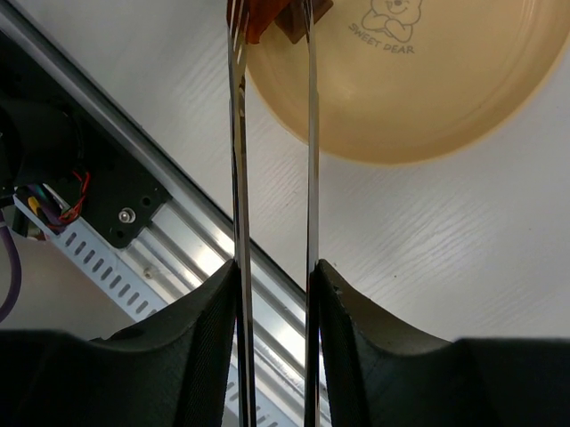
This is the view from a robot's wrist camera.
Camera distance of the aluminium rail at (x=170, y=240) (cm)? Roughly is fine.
29 centimetres.
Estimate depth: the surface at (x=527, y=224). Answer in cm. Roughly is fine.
24 centimetres.
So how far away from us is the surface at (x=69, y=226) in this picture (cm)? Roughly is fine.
30 centimetres.
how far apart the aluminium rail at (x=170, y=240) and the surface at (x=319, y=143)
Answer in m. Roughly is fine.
0.15 metres.
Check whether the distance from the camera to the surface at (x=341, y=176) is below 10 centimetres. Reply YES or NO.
NO.
